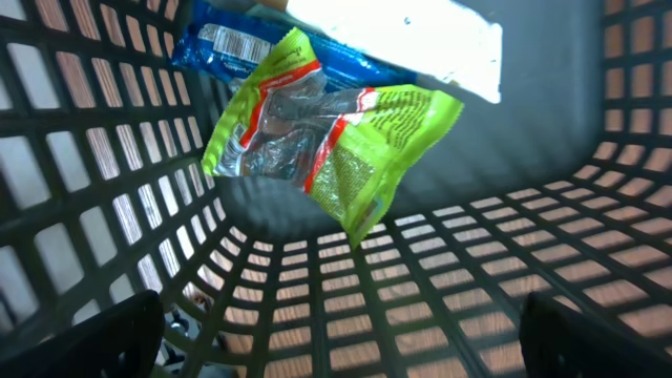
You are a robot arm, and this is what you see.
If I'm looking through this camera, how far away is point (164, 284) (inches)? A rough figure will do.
8
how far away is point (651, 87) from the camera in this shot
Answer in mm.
266
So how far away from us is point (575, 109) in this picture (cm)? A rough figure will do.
32
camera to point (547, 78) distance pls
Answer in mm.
312
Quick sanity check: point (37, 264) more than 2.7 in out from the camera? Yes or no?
Yes.
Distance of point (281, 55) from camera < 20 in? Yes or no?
Yes.
